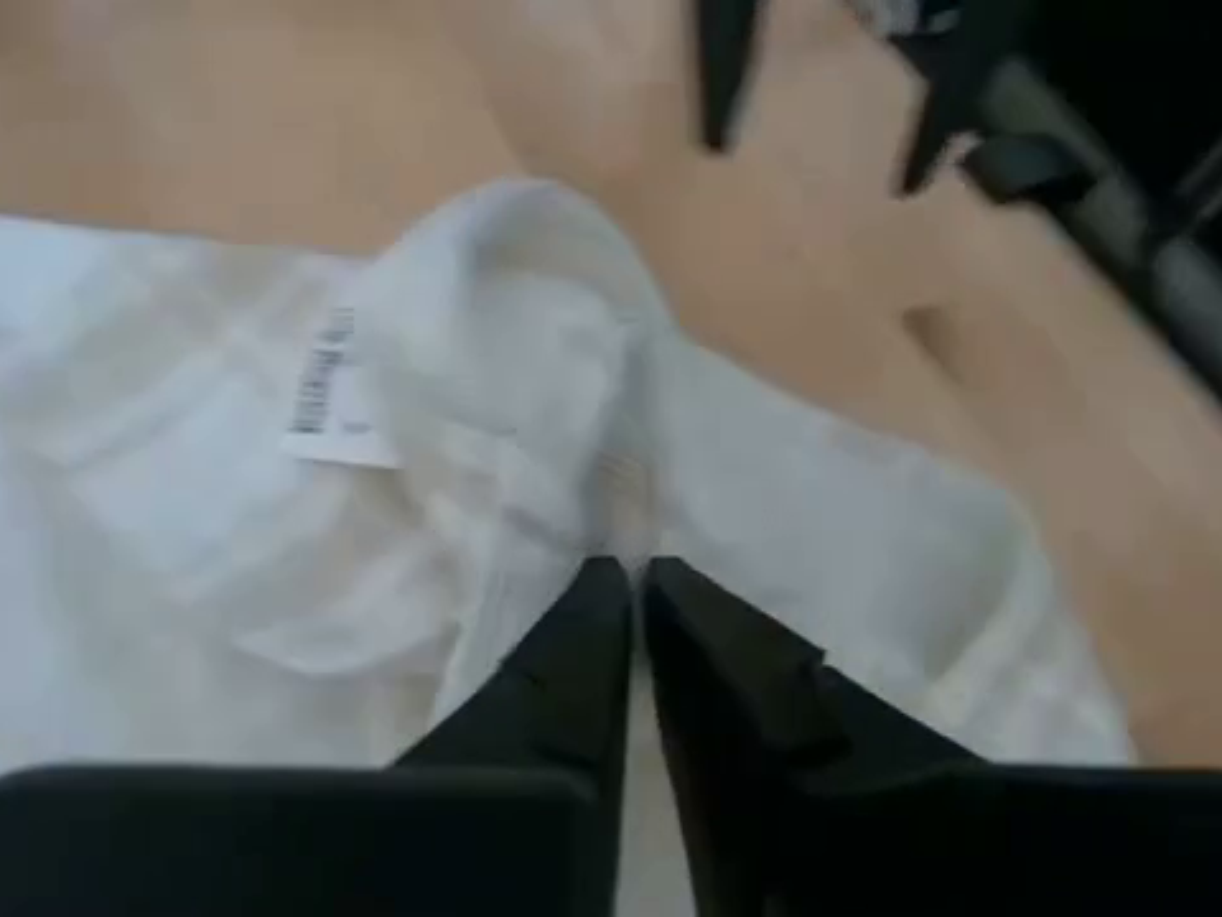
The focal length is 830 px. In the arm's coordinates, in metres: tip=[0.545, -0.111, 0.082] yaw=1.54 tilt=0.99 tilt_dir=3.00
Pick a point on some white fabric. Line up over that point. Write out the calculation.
White fabric: pixel (62, 582)
Where the gripper would land: (556, 770)
Gap right in the picture ≈ -0.106 m
Gap up in the picture ≈ 0.032 m
Picture right, in the arm's axes = (cos(yaw), sin(yaw)) = (cos(1.54), sin(1.54)) = (0.031, 1.000)
Picture up, in the arm's axes = (-sin(yaw), cos(yaw)) = (-1.000, 0.031)
Move = gap right × picture right + gap up × picture up = -0.106 × (0.031, 1.000) + 0.032 × (-1.000, 0.031) = (-0.035, -0.105) m
New position = tip + move = (0.545, -0.111) + (-0.035, -0.105) = (0.510, -0.216) m
Length of the move = √((-0.035)² + (-0.105)²) = 0.111 m
Lined up before the move (within 0.02 m)? 0.111 ≥ 0.02, so no
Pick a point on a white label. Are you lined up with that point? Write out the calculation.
White label: pixel (334, 434)
Where the gripper would land: (556, 770)
Gap right in the picture ≈ -0.055 m
Gap up in the picture ≈ 0.068 m
Picture right, in the arm's axes = (cos(yaw), sin(yaw)) = (cos(1.54), sin(1.54)) = (0.031, 1.000)
Picture up, in the arm's axes = (-sin(yaw), cos(yaw)) = (-1.000, 0.031)
Move = gap right × picture right + gap up × picture up = -0.055 × (0.031, 1.000) + 0.068 × (-1.000, 0.031) = (-0.070, -0.053) m
New position = tip + move = (0.545, -0.111) + (-0.070, -0.053) = (0.475, -0.164) m
Length of the move = √((-0.070)² + (-0.053)²) = 0.088 m
Lined up (within 0.02 m)? 0.088 ≥ 0.02, so no
